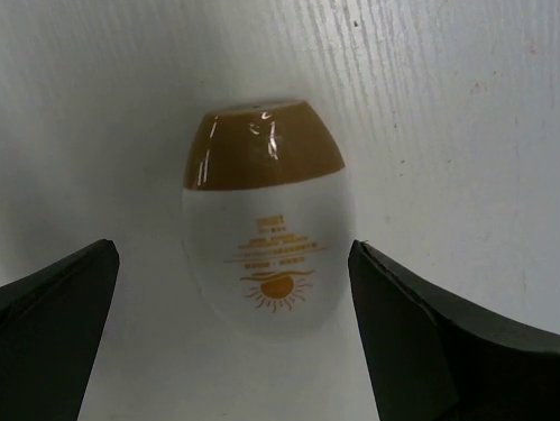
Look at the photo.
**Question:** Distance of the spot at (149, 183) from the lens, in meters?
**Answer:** 0.164 meters

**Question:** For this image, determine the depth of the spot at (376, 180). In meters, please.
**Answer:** 0.170 meters

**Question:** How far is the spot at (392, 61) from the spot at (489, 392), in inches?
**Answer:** 4.6 inches

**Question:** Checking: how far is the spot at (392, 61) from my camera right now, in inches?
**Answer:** 6.0 inches

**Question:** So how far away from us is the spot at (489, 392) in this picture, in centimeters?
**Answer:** 6.7 centimeters

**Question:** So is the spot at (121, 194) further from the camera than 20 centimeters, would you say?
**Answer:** nope

